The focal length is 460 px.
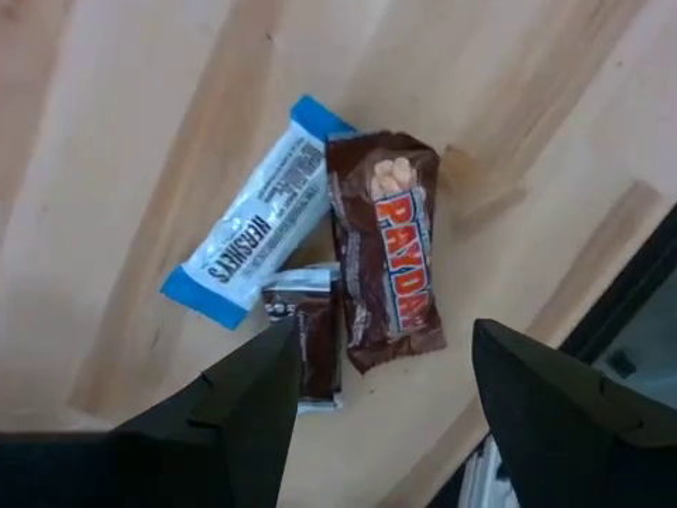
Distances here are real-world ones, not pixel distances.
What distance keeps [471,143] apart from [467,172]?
11 mm

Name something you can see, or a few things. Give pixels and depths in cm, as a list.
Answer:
- small dark bar (315, 339): 18.4 cm
- brown bar (388, 240): 15.8 cm
- blue-and-silver bar (253, 213): 16.9 cm

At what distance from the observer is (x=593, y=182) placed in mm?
178

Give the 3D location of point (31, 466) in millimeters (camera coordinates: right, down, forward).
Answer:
(-24, 17, 36)

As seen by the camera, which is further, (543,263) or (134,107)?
(543,263)

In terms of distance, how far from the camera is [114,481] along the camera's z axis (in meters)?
0.036

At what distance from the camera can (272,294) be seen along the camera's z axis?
177mm

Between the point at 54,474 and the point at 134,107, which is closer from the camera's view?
the point at 54,474

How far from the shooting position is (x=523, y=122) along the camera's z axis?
0.552 ft

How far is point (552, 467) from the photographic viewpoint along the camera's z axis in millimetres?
71

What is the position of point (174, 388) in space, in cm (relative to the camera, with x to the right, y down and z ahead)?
(-7.4, 6.1, 20.7)

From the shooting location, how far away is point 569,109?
0.167 metres

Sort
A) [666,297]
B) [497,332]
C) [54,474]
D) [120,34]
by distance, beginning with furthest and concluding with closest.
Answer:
1. [666,297]
2. [120,34]
3. [497,332]
4. [54,474]

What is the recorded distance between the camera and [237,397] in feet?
0.220

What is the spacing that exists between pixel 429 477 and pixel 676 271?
0.498ft

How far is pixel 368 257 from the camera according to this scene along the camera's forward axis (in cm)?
16.3

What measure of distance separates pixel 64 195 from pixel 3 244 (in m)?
0.034

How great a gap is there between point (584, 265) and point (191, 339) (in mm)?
171
